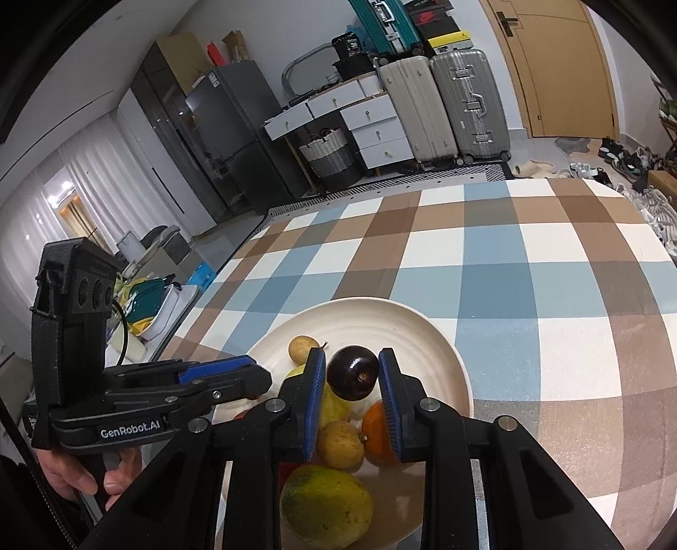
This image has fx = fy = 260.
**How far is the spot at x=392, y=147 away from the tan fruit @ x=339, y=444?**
175.6cm.

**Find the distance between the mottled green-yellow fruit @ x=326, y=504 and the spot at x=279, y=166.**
218.8cm.

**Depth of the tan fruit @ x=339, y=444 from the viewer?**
11.4cm.

